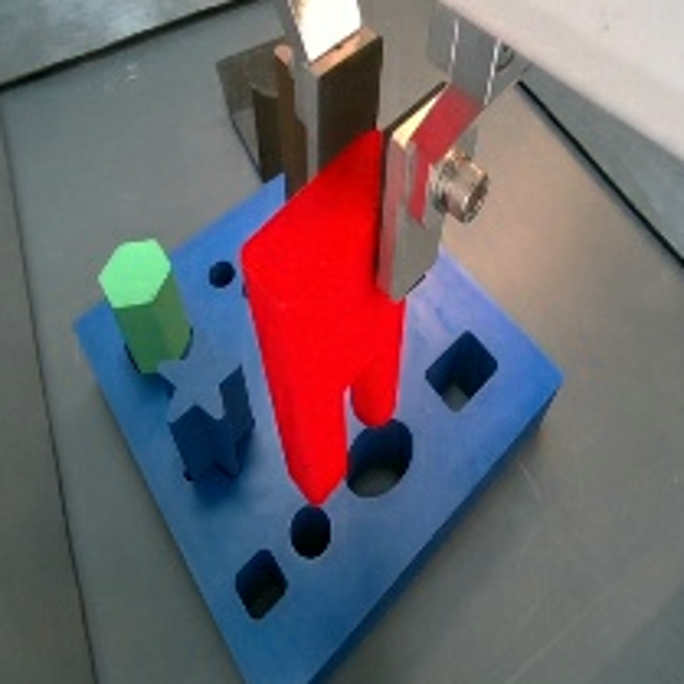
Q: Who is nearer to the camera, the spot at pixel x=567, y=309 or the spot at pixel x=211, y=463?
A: The spot at pixel x=211, y=463
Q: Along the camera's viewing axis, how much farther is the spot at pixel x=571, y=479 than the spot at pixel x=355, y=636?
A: About 3.0 inches
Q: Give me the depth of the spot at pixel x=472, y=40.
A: About 3.8 inches
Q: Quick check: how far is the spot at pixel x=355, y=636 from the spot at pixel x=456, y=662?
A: About 2.7 inches
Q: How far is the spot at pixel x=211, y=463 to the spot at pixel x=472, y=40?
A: About 9.4 inches
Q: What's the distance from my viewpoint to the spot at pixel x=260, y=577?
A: About 11.6 inches
